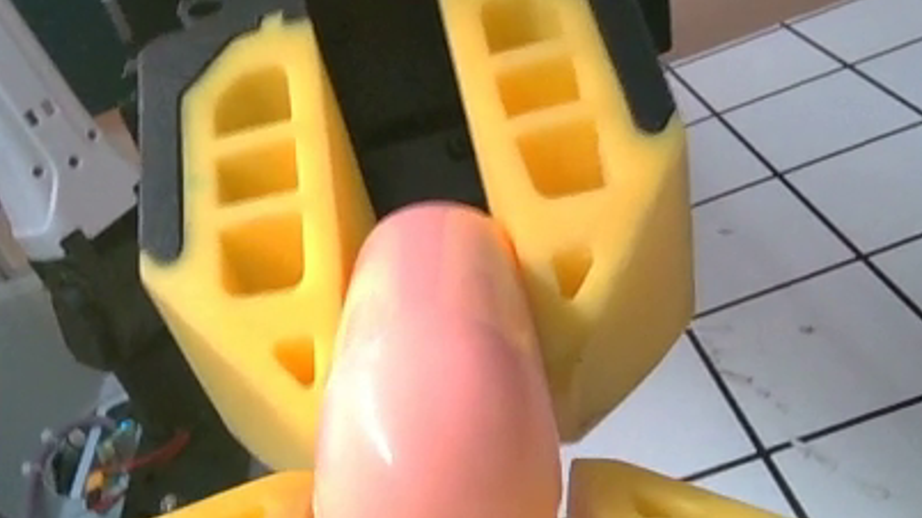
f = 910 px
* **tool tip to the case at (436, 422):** 24 mm.
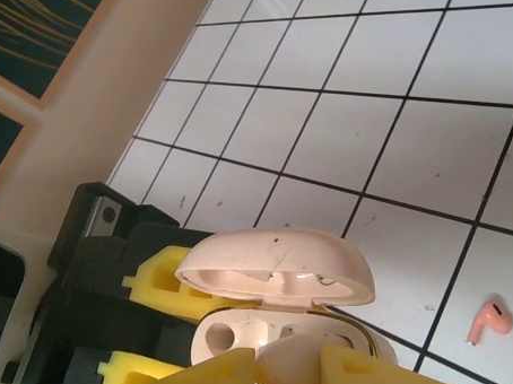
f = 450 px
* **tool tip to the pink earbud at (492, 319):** 236 mm.
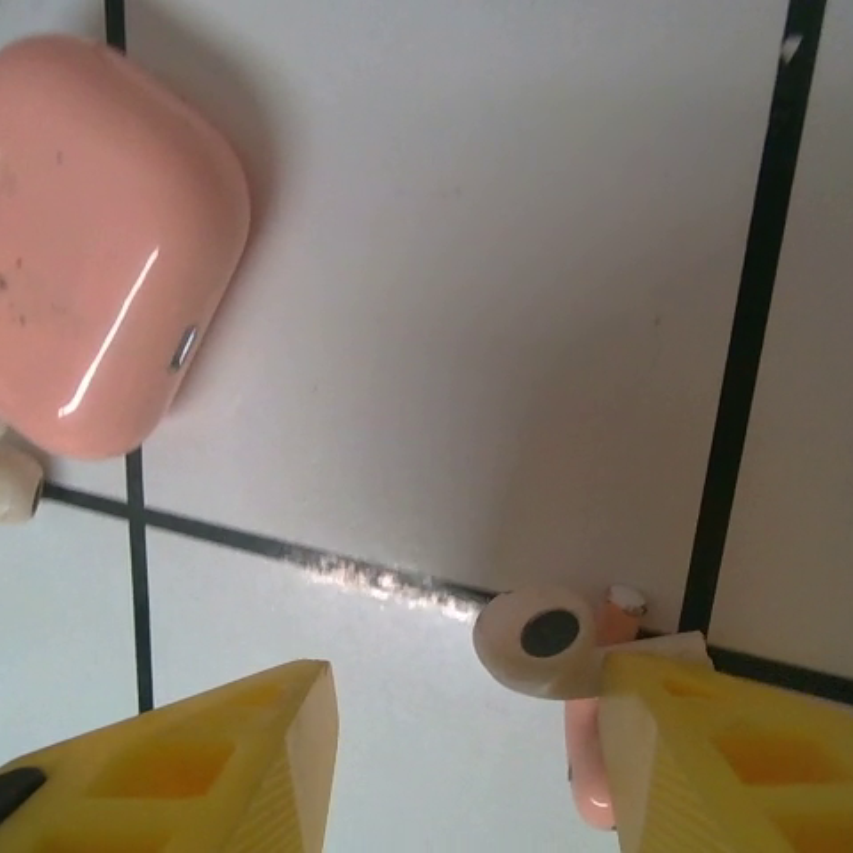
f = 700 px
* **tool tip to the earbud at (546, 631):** 15 mm.
